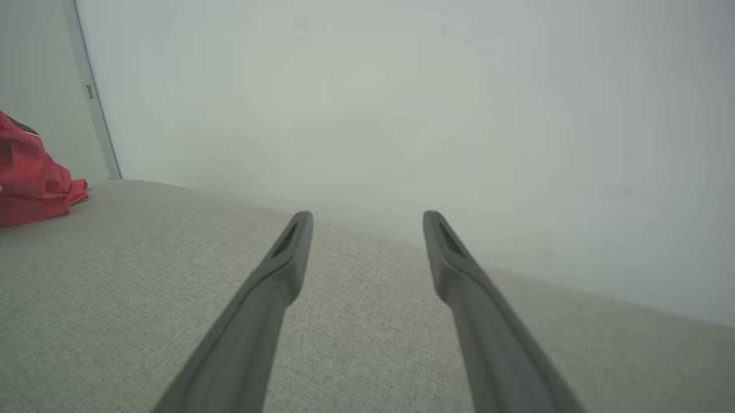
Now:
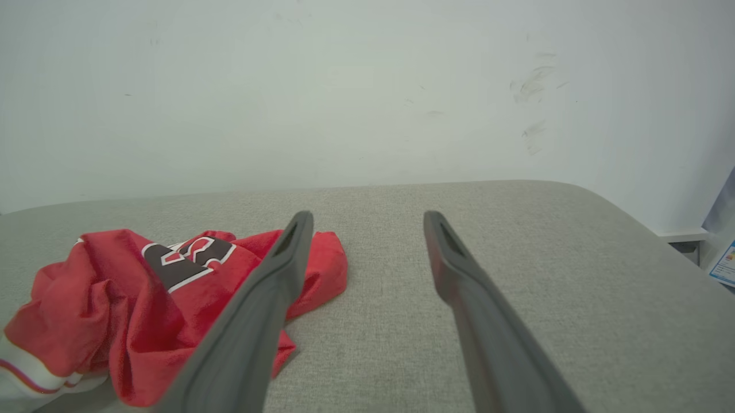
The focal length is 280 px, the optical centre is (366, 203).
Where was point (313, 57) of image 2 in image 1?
[474, 86]
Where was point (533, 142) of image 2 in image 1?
out of view
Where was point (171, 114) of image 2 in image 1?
[294, 120]
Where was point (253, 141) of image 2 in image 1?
[369, 169]
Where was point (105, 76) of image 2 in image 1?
[245, 70]
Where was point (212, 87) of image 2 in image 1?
[345, 100]
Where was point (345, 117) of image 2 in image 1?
[492, 166]
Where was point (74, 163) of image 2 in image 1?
[194, 146]
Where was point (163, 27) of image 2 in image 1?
[314, 28]
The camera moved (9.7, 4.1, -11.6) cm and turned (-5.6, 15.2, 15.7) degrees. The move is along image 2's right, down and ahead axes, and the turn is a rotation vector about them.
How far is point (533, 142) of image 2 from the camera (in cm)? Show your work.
In image 1: out of view, so can't triangulate
Depth ≈ 60.5 cm
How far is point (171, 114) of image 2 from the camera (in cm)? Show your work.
In image 1: (294, 120)
Lens distortion: small
Without the rotation = (294, 120) rotated by (5.6, -15.2, -15.7) degrees = (175, 114)
Parallax in x = 175 − 171 = 4 px, too small to triangulate
Depth ≈ 60.5 cm
